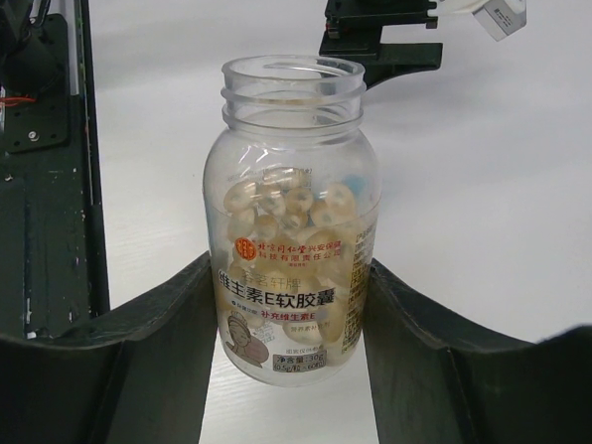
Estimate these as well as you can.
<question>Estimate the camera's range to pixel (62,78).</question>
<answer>It's 0.459 metres away.</answer>
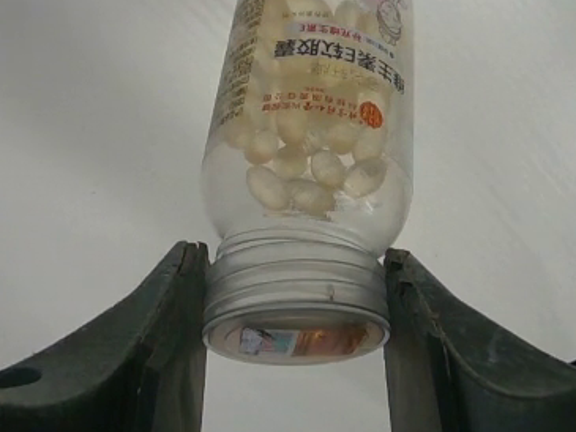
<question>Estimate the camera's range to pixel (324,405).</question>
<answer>It's 0.436 metres away.</answer>
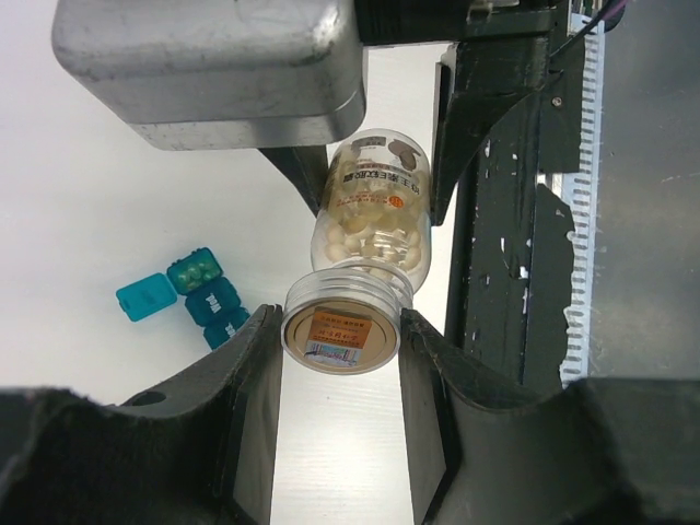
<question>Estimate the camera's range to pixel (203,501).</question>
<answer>It's 0.064 metres away.</answer>
